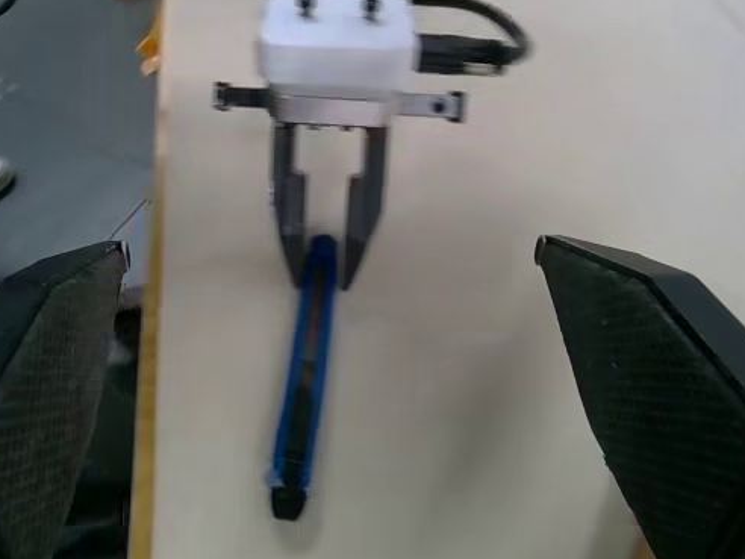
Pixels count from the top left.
### How long is the whole cutter at its longest point?
(A) 0.214 m (B) 0.116 m
B

### Depth reading at the whole cutter?
(A) 0.054 m (B) 0.112 m (C) 0.487 m (D) 0.234 m
D

### How much jaw opening does the whole cutter require?
(A) 0.030 m (B) 0.015 m
B

